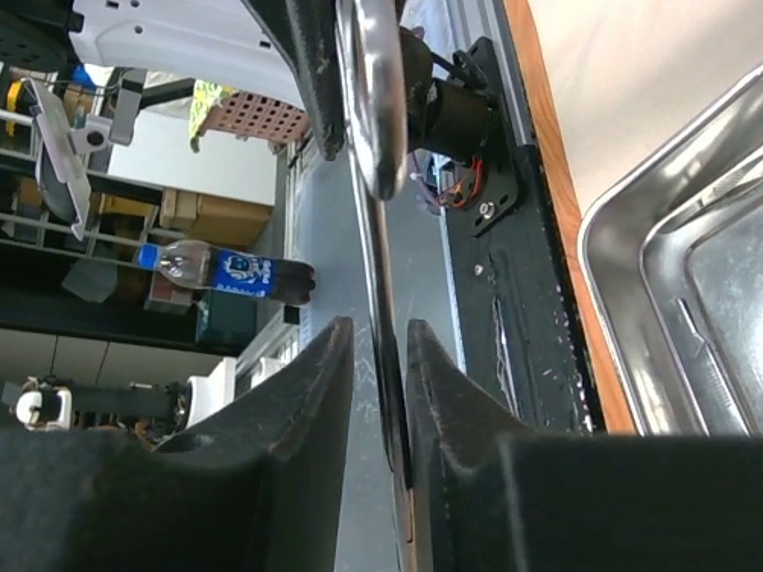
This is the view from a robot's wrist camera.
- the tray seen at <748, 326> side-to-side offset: 0.181 m right
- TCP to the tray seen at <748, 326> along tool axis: 0.083 m
